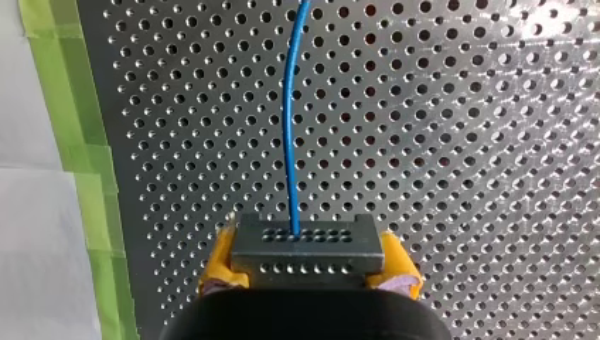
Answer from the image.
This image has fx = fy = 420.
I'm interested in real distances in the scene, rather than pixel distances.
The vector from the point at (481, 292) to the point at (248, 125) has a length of 26.0 centimeters.
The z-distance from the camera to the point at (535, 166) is 34.8 centimeters.
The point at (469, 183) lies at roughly 36.4 centimeters from the camera.
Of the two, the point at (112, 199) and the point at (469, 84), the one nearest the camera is the point at (469, 84).
